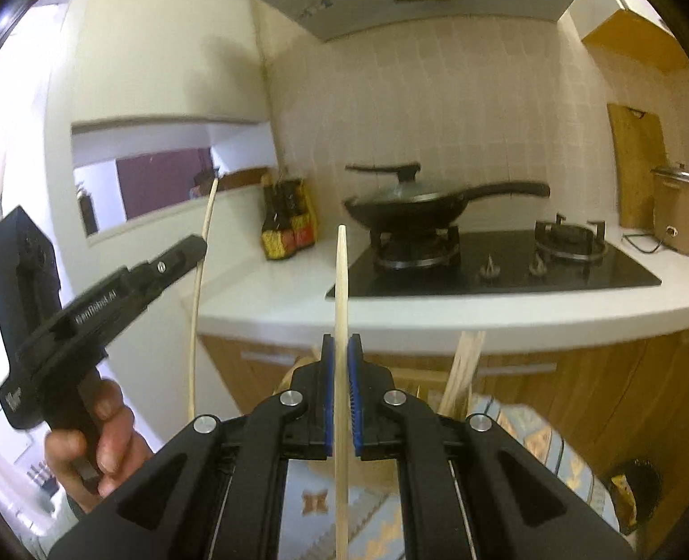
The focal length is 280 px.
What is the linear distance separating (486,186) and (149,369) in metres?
0.788

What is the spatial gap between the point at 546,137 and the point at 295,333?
94.8cm

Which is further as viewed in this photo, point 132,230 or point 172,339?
point 172,339

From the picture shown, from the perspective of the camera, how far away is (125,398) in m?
0.402

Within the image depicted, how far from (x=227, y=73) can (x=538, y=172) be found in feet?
3.565

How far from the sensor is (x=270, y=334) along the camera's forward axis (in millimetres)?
506

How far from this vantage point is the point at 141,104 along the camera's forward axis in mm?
418

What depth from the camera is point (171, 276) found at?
5.83 inches

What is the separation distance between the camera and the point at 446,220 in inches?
22.01

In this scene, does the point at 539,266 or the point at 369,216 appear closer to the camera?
the point at 539,266

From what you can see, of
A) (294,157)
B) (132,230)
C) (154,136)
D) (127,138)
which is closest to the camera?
(132,230)

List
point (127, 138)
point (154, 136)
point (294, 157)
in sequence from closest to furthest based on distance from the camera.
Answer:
point (127, 138) → point (154, 136) → point (294, 157)

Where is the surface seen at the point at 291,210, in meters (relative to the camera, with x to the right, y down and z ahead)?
(-0.177, -0.230, 0.881)

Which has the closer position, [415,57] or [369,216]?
[369,216]

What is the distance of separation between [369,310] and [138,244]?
50.9 cm

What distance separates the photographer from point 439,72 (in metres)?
0.671

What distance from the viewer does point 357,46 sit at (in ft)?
2.331

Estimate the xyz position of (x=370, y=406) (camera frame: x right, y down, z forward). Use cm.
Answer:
(0.8, 3.7, 7.4)

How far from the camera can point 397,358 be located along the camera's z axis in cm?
42.4

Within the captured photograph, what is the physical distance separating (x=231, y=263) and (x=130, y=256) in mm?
327

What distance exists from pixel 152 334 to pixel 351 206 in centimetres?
53.6

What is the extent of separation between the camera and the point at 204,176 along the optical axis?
81.3 cm

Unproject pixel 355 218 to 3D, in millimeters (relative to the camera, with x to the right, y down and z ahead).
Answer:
(25, -143, 626)
